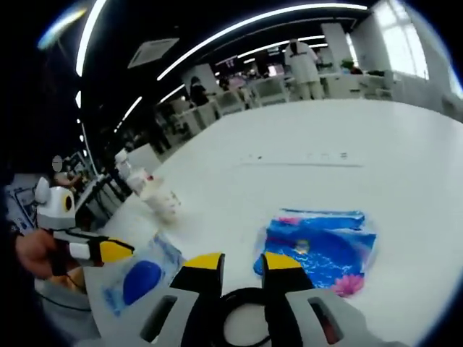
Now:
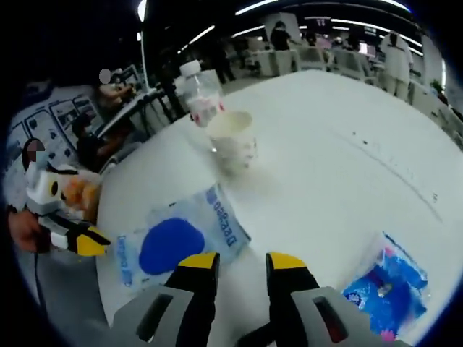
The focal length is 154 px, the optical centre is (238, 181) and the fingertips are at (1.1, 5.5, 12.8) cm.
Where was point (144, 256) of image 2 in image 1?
[126, 293]
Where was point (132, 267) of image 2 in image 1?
[120, 307]
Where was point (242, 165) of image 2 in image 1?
[170, 213]
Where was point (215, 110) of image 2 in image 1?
[144, 182]
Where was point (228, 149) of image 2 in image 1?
[155, 204]
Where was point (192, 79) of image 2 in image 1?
[125, 163]
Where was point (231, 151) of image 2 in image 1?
[158, 205]
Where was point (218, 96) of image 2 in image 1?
[144, 171]
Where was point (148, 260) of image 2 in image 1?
[129, 295]
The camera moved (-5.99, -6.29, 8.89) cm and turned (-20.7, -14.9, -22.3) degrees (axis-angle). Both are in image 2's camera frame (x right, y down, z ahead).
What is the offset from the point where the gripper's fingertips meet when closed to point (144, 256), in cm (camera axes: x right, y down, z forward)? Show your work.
In image 1: (126, 293)
Lens distortion: too large to triangulate
Depth ≈ 17.4 cm
Right of the camera ≈ -13.7 cm
Down from the camera ≈ 10.9 cm
From the fingertips = (right, down, depth) - fingertips = (-13.7, 10.9, 17.4) - (1.1, 5.5, 12.8) = (-14.8, 5.4, 4.6) cm
Is that point where the fingertips would close? no
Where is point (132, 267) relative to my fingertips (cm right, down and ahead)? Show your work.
In image 1: (120, 307)
Lens distortion: too large to triangulate
Depth ≈ 16.2 cm
Right of the camera ≈ -15.7 cm
Down from the camera ≈ 12.8 cm
From the fingertips = (right, down, depth) - fingertips = (-15.7, 12.8, 16.2) - (1.1, 5.5, 12.8) = (-16.8, 7.3, 3.4) cm
Is that point where the fingertips would close? no
